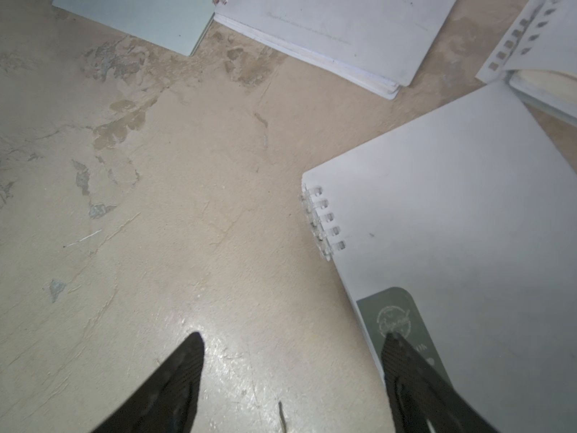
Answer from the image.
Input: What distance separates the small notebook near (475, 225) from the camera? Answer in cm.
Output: The small notebook near (475, 225) sits about 15.2cm away.
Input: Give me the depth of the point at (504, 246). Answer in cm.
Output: It's roughly 14.6cm from the lens.
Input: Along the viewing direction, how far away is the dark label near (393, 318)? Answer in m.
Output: Roughly 0.149m.
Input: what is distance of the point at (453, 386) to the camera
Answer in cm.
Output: Close to 13.9cm.
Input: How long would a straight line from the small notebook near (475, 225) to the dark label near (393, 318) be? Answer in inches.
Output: Looks like 3.0in.
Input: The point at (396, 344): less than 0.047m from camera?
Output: no
